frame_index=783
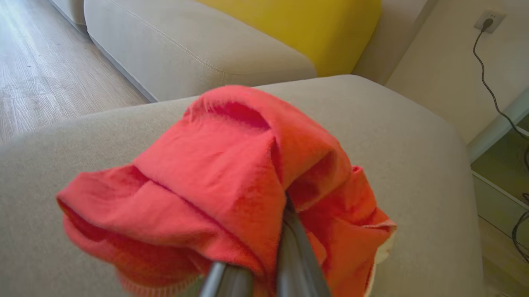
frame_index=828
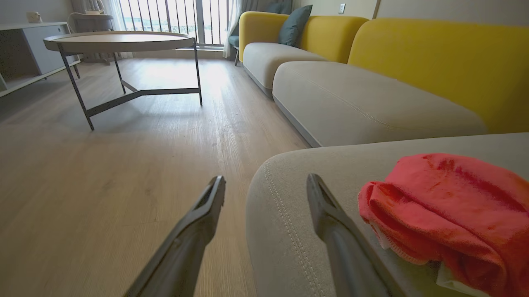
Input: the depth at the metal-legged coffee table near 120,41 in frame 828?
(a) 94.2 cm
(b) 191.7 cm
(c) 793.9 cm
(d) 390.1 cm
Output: (a) 94.2 cm
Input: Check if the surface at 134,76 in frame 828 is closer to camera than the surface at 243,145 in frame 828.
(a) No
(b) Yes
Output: (a) No
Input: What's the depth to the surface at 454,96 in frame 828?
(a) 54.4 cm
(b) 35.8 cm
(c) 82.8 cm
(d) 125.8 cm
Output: (c) 82.8 cm
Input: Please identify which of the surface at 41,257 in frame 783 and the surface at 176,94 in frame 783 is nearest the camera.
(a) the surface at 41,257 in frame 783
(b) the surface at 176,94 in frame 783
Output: (a) the surface at 41,257 in frame 783
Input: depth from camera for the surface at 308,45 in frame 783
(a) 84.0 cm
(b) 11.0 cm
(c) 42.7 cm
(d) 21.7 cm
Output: (a) 84.0 cm
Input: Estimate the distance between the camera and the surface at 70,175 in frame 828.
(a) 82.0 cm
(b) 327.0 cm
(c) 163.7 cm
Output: (a) 82.0 cm
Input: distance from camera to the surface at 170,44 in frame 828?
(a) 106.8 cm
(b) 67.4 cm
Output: (a) 106.8 cm
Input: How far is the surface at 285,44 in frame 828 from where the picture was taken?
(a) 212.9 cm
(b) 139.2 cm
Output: (a) 212.9 cm
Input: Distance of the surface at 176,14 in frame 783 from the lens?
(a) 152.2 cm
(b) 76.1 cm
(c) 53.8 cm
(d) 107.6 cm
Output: (b) 76.1 cm
